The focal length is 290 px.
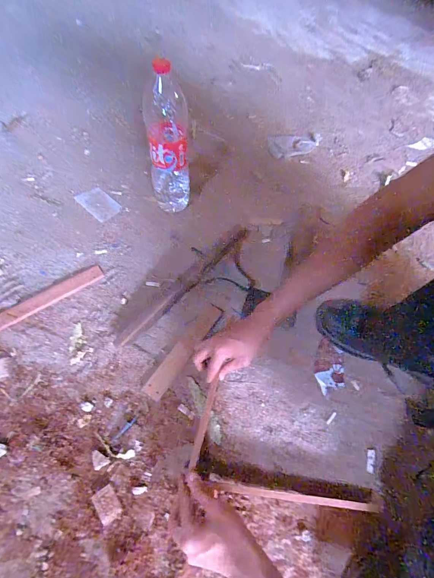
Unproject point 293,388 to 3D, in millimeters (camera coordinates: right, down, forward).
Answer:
(142, 185, 537)

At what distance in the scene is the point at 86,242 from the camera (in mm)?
703

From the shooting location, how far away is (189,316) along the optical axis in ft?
1.940

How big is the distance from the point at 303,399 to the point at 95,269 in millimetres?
521

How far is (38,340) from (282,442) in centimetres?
50.2

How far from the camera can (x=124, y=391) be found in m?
0.531

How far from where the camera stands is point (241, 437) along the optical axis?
1.619 ft

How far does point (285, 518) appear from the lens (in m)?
0.446

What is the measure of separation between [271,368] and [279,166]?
0.364m

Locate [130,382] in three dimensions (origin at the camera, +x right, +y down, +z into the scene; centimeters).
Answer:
(-16.2, 17.5, 53.9)

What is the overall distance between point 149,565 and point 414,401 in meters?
0.492

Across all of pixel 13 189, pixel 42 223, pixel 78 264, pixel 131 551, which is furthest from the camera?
pixel 13 189

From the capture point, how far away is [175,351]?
1.865 feet

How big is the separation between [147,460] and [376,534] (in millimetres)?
355

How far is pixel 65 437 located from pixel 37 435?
1.87 inches

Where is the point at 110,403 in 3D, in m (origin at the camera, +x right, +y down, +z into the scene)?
(-0.192, 0.207, 0.521)

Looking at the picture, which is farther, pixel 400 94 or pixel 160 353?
pixel 160 353

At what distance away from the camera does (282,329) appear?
1.893 feet

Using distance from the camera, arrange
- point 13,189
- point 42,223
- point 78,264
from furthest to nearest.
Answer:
1. point 13,189
2. point 42,223
3. point 78,264

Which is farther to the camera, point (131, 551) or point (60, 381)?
point (60, 381)

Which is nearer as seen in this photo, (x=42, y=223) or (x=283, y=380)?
(x=283, y=380)

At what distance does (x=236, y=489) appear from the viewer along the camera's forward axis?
1.406ft

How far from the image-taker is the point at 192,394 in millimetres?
530
